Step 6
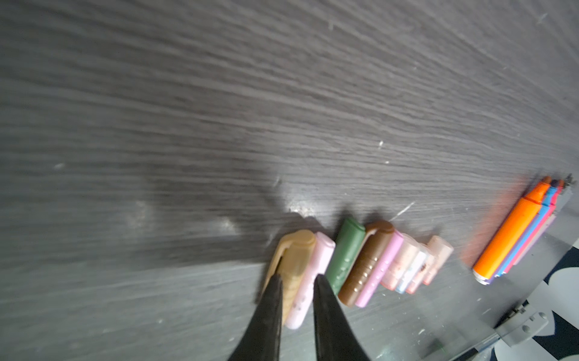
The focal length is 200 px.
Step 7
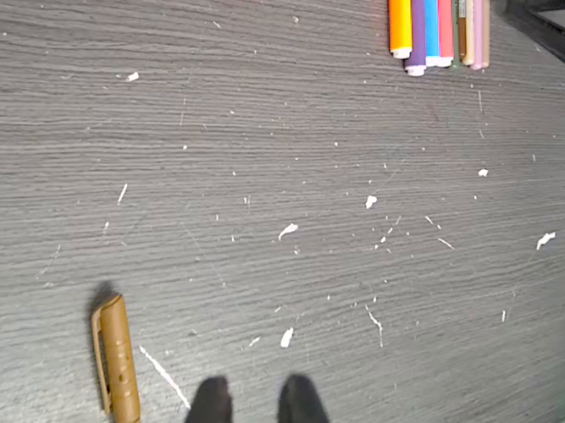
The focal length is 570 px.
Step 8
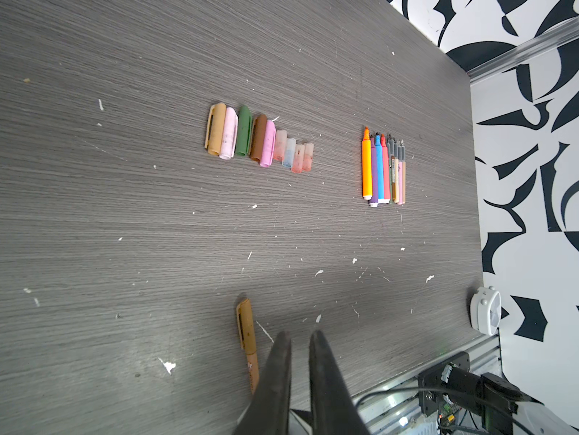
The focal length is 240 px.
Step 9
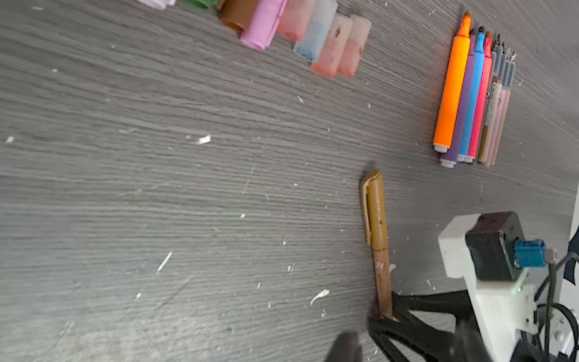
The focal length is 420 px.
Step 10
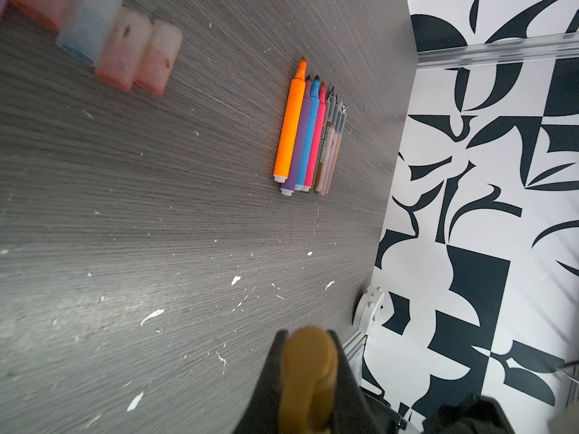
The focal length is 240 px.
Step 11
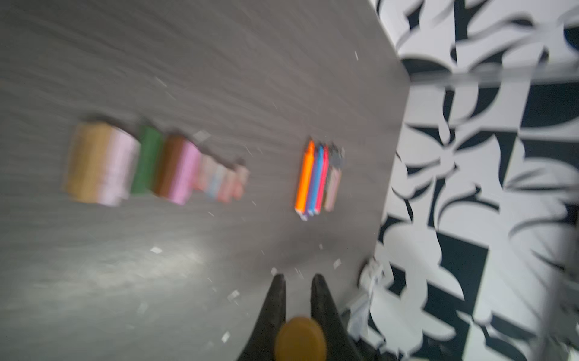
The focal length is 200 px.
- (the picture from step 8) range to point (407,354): 18.3 inches
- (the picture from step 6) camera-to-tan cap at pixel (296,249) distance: 3.7 inches
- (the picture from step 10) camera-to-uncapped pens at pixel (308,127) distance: 10.5 inches
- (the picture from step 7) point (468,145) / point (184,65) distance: 10.7 inches
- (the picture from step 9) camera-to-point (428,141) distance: 14.0 inches
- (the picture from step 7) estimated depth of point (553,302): 22.5 inches
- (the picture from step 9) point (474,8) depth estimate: 14.3 inches
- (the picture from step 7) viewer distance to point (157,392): 12.7 inches
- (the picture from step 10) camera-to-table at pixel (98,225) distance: 5.8 inches
